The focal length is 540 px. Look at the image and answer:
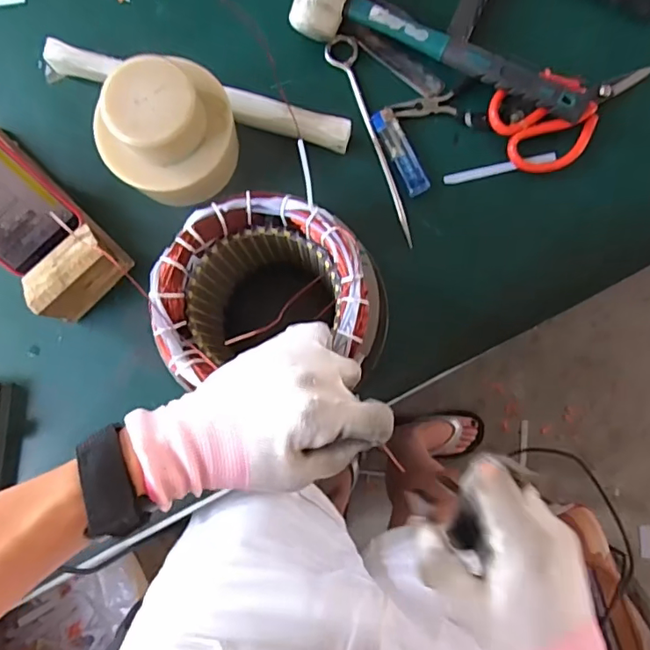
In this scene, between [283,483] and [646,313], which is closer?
[283,483]

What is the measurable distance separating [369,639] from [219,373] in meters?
0.211

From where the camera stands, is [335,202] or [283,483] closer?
[283,483]

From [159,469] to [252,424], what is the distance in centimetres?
5.3

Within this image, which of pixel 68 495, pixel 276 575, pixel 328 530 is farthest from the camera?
pixel 328 530

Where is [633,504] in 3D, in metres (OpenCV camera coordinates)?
(0.706, 0.411, 1.231)

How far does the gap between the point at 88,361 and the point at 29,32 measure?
34.0cm

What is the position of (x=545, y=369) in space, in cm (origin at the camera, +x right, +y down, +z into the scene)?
(49.6, 10.0, 121.2)

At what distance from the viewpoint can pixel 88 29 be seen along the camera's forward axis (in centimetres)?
54.3

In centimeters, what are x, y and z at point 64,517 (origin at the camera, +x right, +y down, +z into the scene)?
(-12.6, 9.4, 26.1)

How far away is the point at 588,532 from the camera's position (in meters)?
0.683

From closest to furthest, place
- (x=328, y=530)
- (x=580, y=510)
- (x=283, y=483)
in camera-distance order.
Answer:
(x=283, y=483) → (x=328, y=530) → (x=580, y=510)

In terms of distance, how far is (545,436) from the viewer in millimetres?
1197

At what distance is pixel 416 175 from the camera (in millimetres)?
513

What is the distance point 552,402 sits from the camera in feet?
3.971

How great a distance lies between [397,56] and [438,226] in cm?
17.3

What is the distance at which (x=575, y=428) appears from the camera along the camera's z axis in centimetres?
121.4

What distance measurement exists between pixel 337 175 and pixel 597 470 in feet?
3.394

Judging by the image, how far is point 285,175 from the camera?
0.514 metres

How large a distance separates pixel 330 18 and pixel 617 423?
1.084 metres

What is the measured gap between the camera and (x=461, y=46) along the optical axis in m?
0.501

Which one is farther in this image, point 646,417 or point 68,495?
point 646,417

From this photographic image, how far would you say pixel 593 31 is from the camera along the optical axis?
51.4 centimetres
